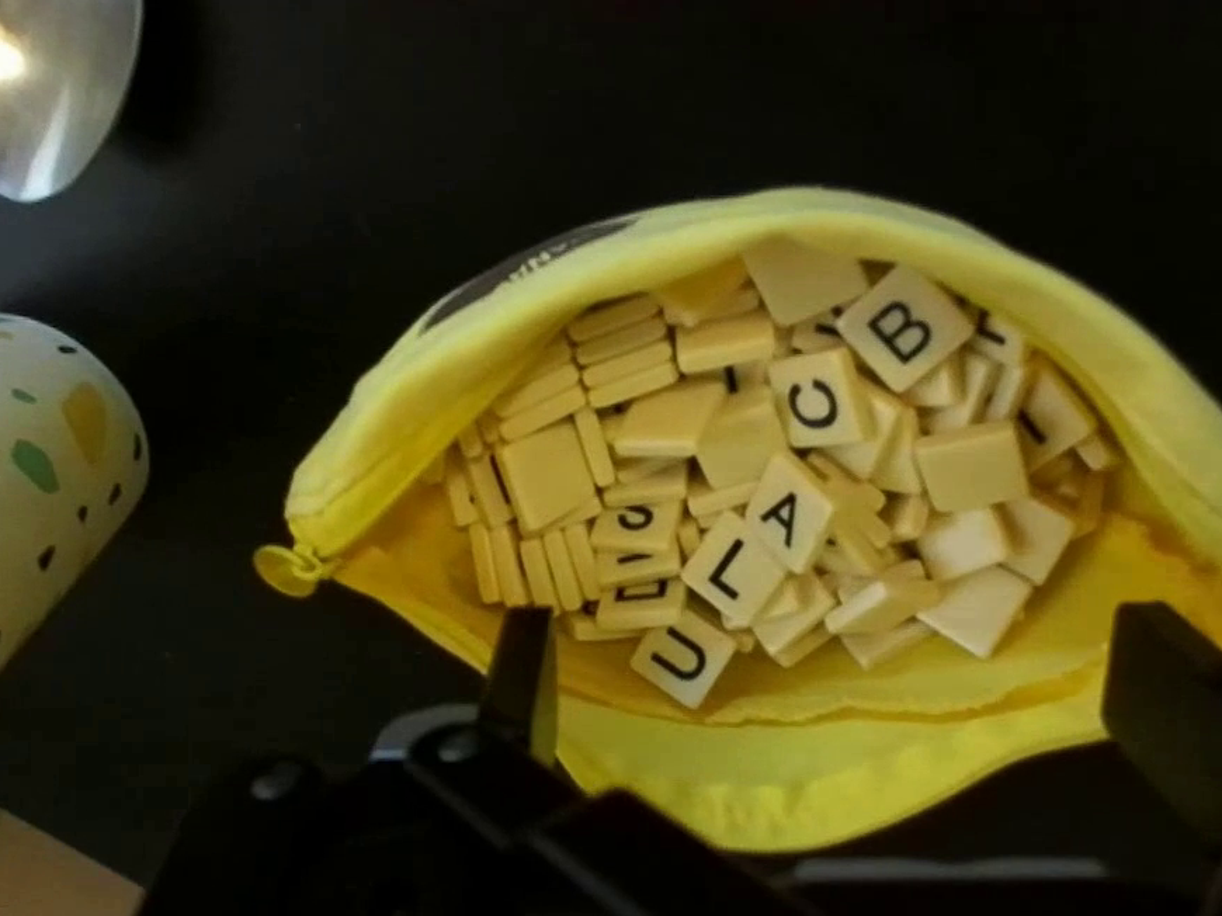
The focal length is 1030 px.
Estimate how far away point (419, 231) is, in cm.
22.4
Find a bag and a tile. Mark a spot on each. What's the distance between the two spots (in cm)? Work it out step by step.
Bag: at (822, 746), depth ≈ 21.5 cm
Tile: at (902, 325), depth ≈ 18.7 cm
Offset across the image ≈ 8.4 cm
Depth offset = 21.5 - 18.7 = 2.8 cm
Distance = √(offset across the image² + depth offset²) = √(8.4² + 2.8²) = 8.9 cm
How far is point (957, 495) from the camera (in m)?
0.204
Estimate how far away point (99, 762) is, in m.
0.309
